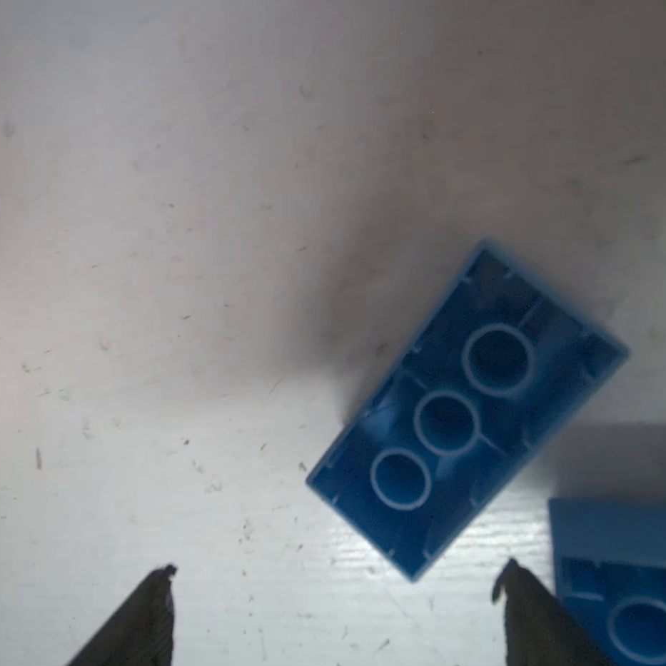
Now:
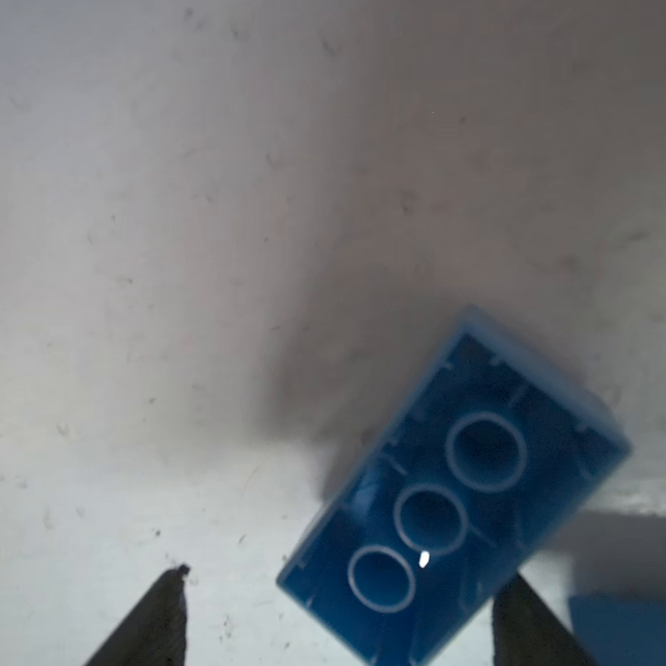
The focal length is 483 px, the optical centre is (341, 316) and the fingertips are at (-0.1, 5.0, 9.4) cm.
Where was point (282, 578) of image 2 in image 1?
[311, 478]
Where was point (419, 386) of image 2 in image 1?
[439, 300]
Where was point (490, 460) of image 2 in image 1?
[502, 368]
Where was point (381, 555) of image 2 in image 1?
[401, 457]
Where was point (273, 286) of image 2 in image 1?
[301, 209]
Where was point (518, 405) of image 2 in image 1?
[529, 317]
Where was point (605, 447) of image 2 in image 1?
[607, 351]
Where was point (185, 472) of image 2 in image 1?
[213, 385]
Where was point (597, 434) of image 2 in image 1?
[599, 340]
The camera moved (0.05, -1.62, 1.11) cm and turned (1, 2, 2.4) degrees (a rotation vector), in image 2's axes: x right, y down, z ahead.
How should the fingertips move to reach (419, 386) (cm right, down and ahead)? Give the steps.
Same point in image 1: (439, 300)
Lens distortion: small
With the camera's turn undone = (439, 300) rotated by (-1, -2, -2.4) degrees = (421, 305)
Disparity in y = 305 - 386 = -81 px
Pixels from centre = 305 - 316 = -11 px
Depth = (focal length * move down - pixels from centre * move ahead) / disparity = (483 * (-1.62) - (-11) * 1.11) / (-81) = (-782.46 - (-12.21)) / (-81) = -770.25 / (-81) = 9.5 cm
Right of the camera = (x - centre x) * depth / focal length = (419 - 341) * 9.5 / 483 = 1.5 cm
Down from the camera = (y - centre y) * depth / focal length = (386 - 316) * 9.5 / 483 = 1.4 cm
Offset = (right, down, depth) - fingertips = (1.5, 1.4, 9.5) - (-0.1, 5.0, 9.4) = (1.6, -3.6, 0.1) cm
Would closing now pinch that exact spot? no
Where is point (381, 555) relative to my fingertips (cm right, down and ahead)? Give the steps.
Same point in image 1: (401, 457)
Lens distortion: small
With the camera's turn undone = (401, 457) rotated by (-1, -2, -2.4) degrees = (390, 463)
Disparity in y = 463 - 555 = -92 px
Pixels from centre = 463 - 316 = 147 px
Depth = (focal length * move down - pixels from centre * move ahead) / disparity = (483 * (-1.62) - 147 * 1.11) / (-92) = (-782.46 - 163.17) / (-92) = -945.63 / (-92) = 10.3 cm
Right of the camera ≈ 0.9 cm
Down from the camera ≈ 4.8 cm
Offset = (right, down, depth) - fingertips = (0.9, 4.8, 10.3) - (-0.1, 5.0, 9.4) = (1.0, -0.2, 0.9) cm
Would closing now pinch that exact spot? maybe
